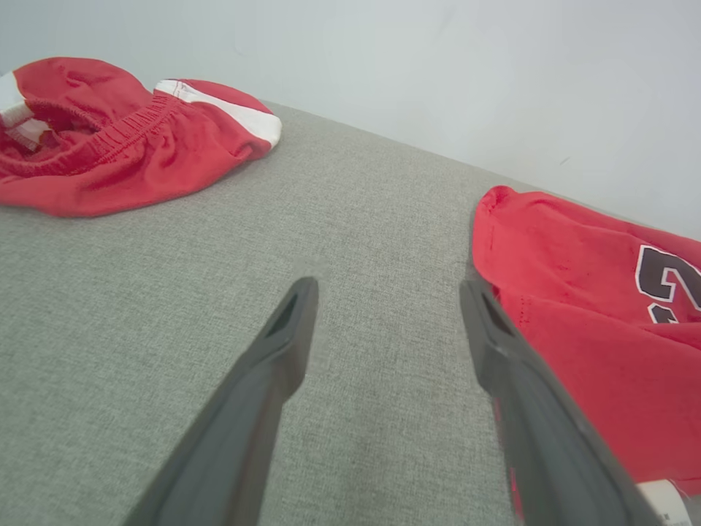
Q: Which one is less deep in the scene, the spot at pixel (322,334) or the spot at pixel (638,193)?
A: spot at pixel (322,334)
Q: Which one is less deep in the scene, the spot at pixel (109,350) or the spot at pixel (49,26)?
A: spot at pixel (109,350)
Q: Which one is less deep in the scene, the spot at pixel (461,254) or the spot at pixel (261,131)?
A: spot at pixel (461,254)
